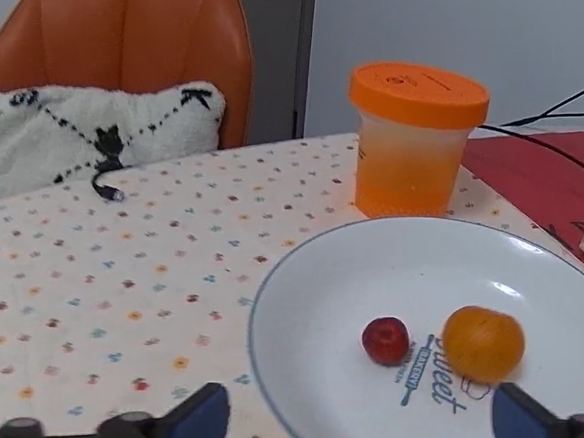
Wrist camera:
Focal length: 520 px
<question>To widen the gap between the small red fruit at 385,340 and the orange mandarin at 484,342 by nudging only the orange mandarin at 484,342, which side of the orange mandarin at 484,342 do you touch, right or left, in the camera's view?</question>
<answer>left</answer>
<question>Between the orange-lidded jar and the image centre, which has the larger pixel x-coordinate, the centre or the object?</question>
<answer>the object</answer>
<question>To shift the view from the orange mandarin at 484,342 toward the small red fruit at 385,340, should the camera pan left or right?</question>
<answer>left</answer>
<question>Laying a cloth over one half of the frame, right or left, which half leaves the orange-lidded jar uncovered?</question>
<answer>left</answer>
<question>Going by the picture, should the white plate at 562,284 be shifted right or left to make it less off-centre?</question>
<answer>left</answer>
